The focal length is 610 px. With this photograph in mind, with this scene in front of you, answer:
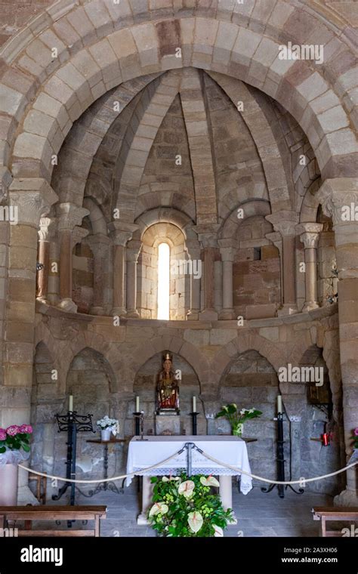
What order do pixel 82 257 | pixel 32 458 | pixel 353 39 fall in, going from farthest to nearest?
pixel 82 257, pixel 32 458, pixel 353 39

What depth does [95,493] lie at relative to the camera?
10375 mm

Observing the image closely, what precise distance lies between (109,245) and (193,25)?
4771mm

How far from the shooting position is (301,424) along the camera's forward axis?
37.3ft

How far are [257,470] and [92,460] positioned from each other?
3.15 metres

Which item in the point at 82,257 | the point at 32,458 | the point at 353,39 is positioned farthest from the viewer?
the point at 82,257

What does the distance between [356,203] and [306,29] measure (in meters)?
2.55

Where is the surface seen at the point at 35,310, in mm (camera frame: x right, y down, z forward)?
(-2135, 353, 9117)

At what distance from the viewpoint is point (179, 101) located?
40.7 feet

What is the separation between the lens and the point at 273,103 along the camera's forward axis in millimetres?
11742

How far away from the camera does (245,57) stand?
8.97m

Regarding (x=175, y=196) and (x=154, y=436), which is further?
(x=175, y=196)

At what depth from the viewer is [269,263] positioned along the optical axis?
40.7ft

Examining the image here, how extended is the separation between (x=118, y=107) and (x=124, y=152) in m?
1.16

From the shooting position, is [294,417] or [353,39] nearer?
[353,39]

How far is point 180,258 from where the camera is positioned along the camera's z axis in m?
13.2

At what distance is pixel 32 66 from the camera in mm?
8328

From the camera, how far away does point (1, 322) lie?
788 centimetres

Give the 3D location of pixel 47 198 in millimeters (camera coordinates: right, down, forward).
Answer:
(-1796, -1216, 8422)

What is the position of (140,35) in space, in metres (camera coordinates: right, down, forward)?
(-0.55, -3.64, 8.88)

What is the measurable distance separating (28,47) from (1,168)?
1.81 metres

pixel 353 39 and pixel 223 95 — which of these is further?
pixel 223 95

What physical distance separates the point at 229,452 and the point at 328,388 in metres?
3.38
